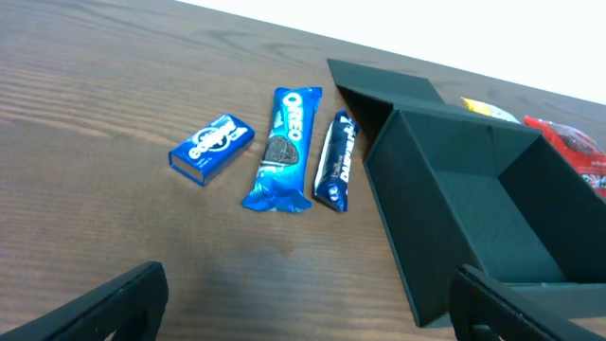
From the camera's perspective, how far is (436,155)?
1.181ft

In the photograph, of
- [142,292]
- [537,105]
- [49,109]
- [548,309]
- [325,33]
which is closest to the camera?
[142,292]

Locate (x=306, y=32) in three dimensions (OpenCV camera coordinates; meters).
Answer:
(0.002, -0.258, 0.573)

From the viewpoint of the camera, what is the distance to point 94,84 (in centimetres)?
32.5

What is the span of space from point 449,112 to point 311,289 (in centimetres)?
23.2

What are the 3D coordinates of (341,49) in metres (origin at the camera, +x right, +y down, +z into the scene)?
(0.066, -0.221, 0.561)

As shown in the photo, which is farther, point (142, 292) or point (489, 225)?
point (489, 225)

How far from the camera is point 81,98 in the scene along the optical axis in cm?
30.6

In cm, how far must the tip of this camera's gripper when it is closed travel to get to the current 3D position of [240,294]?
14.4

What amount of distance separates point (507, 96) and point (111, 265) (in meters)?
0.73

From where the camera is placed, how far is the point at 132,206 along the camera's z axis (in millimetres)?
243

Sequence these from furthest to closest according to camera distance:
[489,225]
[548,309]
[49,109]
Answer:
[489,225] → [49,109] → [548,309]

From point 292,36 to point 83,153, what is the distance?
0.40 metres

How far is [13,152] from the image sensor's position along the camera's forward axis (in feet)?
0.81

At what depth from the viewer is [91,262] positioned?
207 mm

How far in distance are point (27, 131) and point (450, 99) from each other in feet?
1.90

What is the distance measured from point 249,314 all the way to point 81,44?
0.37 meters

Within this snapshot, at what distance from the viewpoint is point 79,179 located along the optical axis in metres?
0.25

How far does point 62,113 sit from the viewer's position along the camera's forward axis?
287mm

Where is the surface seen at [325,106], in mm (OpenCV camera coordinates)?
(27, -87, 418)

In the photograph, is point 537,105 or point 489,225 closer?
point 489,225

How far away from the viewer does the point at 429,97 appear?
1.708 ft

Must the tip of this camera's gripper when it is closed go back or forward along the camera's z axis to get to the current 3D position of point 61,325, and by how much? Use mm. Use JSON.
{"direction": "back", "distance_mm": 37}

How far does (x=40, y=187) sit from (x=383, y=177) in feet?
0.97

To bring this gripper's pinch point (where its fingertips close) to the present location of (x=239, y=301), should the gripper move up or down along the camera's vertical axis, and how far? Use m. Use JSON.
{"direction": "down", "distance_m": 0.059}

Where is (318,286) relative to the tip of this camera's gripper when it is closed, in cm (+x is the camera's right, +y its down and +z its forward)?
(1.1, 5.7, 14.5)

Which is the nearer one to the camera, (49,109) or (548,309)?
(548,309)
